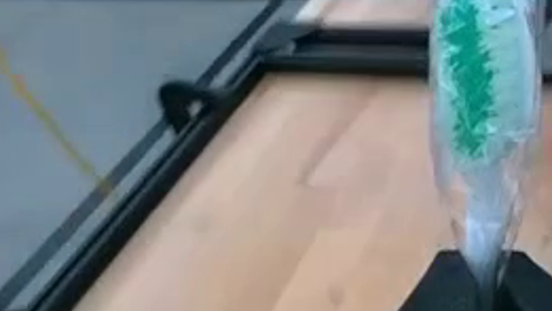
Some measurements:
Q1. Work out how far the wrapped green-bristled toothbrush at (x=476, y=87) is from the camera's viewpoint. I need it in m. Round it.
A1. 0.09

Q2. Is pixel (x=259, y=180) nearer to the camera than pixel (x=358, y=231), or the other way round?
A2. pixel (x=358, y=231)

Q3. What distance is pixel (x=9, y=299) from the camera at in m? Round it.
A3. 1.94

